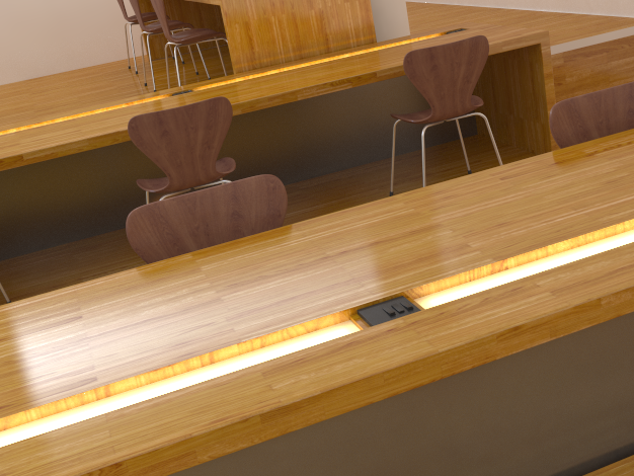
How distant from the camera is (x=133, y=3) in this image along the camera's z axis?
561 cm

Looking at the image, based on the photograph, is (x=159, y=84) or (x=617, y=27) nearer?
(x=617, y=27)

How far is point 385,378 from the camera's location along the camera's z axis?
1.37m

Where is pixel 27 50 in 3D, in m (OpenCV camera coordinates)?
(-2.41, -1.57, 7.46)

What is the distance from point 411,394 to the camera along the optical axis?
4.61ft

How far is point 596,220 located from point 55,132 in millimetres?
2559

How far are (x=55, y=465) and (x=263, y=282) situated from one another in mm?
602

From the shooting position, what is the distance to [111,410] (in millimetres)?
1442

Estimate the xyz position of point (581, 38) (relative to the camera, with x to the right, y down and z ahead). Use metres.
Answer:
(1.48, -1.11, 4.93)

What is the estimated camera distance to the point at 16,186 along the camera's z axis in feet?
13.6

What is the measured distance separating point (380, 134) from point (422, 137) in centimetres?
98

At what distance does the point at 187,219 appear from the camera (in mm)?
2136

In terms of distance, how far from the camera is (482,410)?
1457mm

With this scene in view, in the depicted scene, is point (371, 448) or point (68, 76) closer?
point (371, 448)

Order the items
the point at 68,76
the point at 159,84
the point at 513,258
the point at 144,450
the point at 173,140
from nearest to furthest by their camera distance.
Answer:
the point at 144,450 < the point at 513,258 < the point at 173,140 < the point at 159,84 < the point at 68,76

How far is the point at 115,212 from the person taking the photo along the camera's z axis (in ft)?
14.2

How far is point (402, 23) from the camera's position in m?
5.07

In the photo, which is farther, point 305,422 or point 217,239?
point 217,239

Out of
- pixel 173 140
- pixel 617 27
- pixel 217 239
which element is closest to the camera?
pixel 217 239

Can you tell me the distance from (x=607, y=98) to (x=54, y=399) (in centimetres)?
165

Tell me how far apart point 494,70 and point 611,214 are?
2818mm

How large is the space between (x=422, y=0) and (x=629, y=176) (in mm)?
6361

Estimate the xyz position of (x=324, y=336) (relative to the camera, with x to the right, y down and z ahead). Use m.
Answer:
(0.01, 0.17, 1.55)
